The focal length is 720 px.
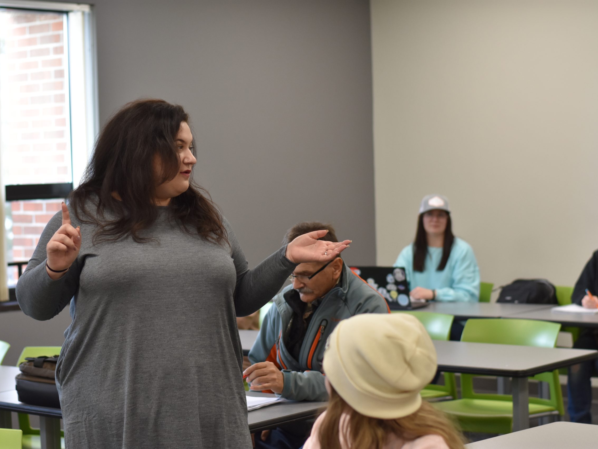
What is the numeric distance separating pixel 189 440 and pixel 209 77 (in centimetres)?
433

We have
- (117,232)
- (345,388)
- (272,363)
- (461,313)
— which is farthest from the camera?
(461,313)

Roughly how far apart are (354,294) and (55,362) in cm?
114

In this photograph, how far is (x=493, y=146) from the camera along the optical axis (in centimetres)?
634

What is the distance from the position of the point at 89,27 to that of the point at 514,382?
3.76 m

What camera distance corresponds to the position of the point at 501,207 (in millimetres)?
6320

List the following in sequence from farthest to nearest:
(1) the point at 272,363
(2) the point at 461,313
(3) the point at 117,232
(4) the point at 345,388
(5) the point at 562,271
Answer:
(5) the point at 562,271, (2) the point at 461,313, (1) the point at 272,363, (3) the point at 117,232, (4) the point at 345,388

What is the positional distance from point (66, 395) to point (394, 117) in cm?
545

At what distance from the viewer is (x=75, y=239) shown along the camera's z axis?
5.49 feet

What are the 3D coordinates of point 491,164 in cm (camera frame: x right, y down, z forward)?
(168, -53, 635)

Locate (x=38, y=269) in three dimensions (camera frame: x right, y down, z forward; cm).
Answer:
(-63, 11, 174)

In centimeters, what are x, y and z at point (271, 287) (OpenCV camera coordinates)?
(-7, 17, 197)

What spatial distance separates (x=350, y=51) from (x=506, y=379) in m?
3.49

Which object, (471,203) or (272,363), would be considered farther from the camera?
(471,203)

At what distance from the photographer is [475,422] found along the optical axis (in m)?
3.41

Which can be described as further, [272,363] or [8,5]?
[8,5]

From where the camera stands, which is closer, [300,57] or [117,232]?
[117,232]

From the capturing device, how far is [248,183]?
5974mm

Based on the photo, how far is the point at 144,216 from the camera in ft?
6.02

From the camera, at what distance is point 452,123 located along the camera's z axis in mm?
6536

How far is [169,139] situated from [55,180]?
3505mm

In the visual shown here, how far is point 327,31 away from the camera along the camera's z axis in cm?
648

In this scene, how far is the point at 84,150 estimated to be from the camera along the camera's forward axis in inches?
203
